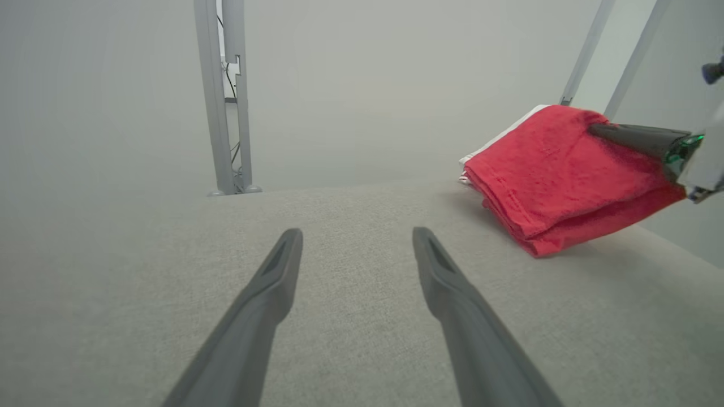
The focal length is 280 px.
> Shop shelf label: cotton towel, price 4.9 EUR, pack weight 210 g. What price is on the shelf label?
The price is 4.9 EUR.
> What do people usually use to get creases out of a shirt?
A clothes iron
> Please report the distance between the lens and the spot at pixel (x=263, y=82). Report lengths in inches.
21.1 in.
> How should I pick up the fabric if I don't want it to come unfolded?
Grip all the layers together near the fold and lift it slowly.
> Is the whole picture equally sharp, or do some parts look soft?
The two gripper fingers up close look soft and blurry, while things farther back look clearer.
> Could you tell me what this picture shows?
Two grey gripper fingers reach over a pale grey surface, with a folded red cloth at the right held by another dark gripper and pale walls behind.
